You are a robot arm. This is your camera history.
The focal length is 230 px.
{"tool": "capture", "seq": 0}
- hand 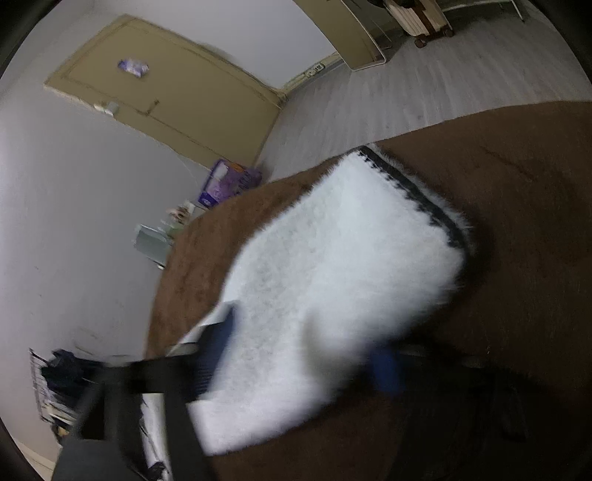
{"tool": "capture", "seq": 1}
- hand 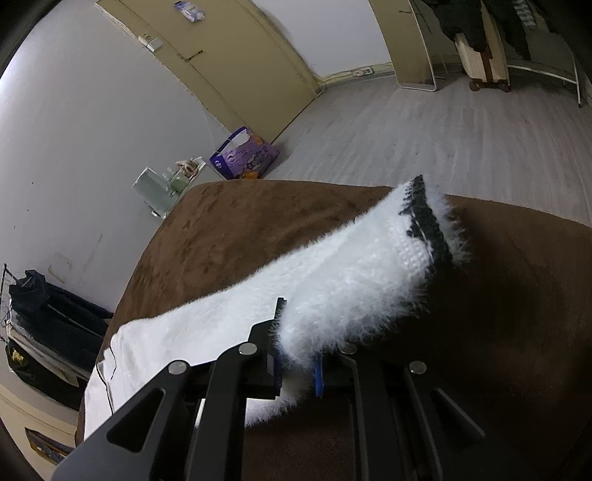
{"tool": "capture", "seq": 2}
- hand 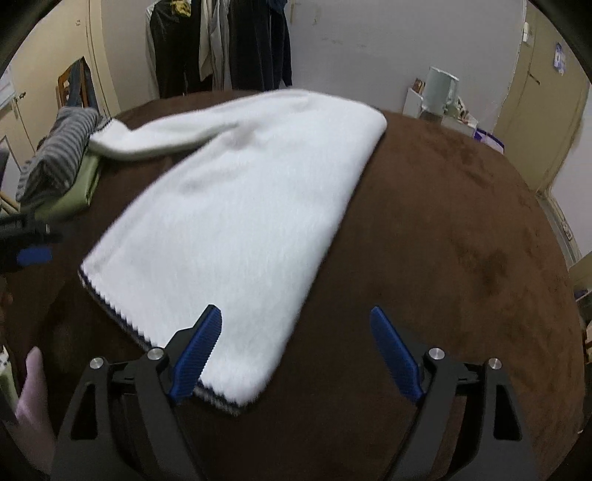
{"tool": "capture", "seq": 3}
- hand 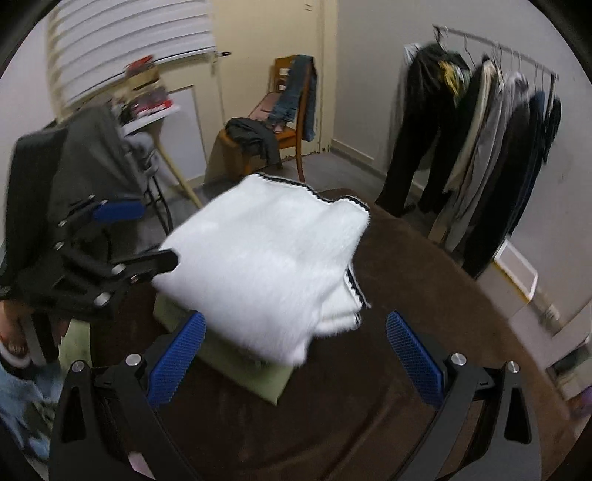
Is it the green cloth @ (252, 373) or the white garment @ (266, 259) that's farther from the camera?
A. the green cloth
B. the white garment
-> A
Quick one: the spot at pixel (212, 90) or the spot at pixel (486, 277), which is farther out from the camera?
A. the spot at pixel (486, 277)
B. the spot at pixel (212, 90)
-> B
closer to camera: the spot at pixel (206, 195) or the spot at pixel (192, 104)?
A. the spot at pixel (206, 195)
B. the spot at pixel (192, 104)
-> B
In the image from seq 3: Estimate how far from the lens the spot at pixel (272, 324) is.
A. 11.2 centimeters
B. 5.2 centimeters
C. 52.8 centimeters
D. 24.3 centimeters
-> D
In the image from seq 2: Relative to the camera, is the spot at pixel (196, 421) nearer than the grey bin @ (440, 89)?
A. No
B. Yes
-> B
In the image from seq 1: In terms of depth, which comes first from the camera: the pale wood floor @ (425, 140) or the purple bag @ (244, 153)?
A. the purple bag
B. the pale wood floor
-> B
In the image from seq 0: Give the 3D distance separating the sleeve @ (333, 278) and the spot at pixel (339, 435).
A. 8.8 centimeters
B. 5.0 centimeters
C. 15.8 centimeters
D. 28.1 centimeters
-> A
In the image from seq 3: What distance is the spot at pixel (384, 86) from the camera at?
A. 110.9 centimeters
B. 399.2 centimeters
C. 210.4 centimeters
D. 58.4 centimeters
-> A
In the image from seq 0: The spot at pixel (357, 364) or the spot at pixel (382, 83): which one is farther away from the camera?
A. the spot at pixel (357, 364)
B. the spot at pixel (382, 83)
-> B
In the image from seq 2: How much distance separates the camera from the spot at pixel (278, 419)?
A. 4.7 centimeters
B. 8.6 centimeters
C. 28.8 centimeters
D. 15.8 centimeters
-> D
